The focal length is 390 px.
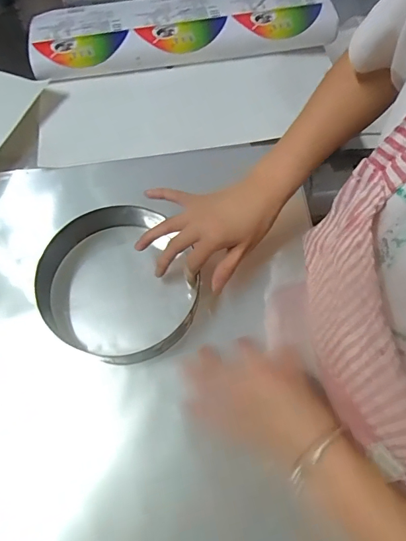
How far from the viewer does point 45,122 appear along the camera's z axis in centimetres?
58.1

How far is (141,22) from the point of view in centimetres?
62.7

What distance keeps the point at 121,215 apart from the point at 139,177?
0.333 ft

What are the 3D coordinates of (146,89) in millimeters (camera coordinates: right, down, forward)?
(-94, -300, 642)

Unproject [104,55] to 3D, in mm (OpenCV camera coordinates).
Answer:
(-154, -337, 605)

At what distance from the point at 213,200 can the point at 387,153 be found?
214 millimetres

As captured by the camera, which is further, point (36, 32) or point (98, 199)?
point (36, 32)

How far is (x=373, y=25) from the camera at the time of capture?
34.0cm

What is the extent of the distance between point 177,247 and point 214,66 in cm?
37.3

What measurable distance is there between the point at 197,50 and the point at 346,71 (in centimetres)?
30.1

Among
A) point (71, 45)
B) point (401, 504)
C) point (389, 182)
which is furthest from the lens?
point (71, 45)

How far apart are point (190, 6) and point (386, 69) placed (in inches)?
15.61

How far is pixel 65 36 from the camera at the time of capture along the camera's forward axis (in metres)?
0.606

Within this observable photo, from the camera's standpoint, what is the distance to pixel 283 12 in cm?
62.6

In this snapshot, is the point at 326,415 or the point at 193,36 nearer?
the point at 326,415

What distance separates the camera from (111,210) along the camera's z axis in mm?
477

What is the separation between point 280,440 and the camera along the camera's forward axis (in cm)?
36.4

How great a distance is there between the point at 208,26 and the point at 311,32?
6.69 inches

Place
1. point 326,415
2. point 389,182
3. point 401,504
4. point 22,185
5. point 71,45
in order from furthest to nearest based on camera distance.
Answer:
point 71,45 → point 22,185 → point 326,415 → point 401,504 → point 389,182

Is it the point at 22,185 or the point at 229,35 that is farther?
the point at 229,35

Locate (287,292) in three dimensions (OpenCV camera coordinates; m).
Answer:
(0.121, 0.031, 0.561)

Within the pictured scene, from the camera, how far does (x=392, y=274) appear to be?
245 millimetres

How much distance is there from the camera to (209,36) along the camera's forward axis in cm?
61.4
